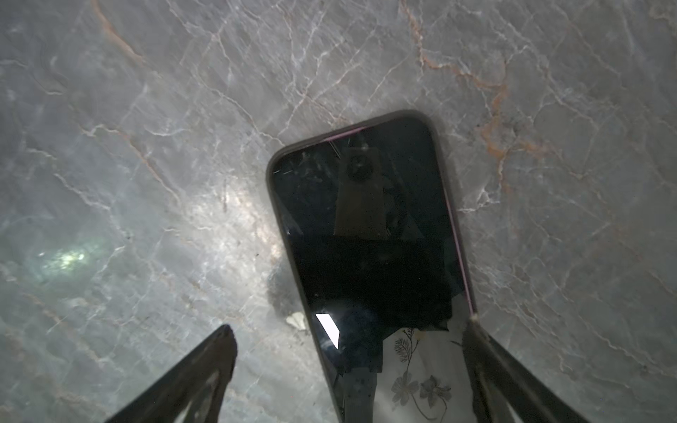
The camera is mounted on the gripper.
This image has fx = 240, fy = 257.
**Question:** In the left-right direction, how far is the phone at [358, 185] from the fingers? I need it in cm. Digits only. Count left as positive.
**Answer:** -0.7

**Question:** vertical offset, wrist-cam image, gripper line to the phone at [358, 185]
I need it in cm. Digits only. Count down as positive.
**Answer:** -4.6

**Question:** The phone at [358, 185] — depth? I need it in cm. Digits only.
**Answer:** 10.7

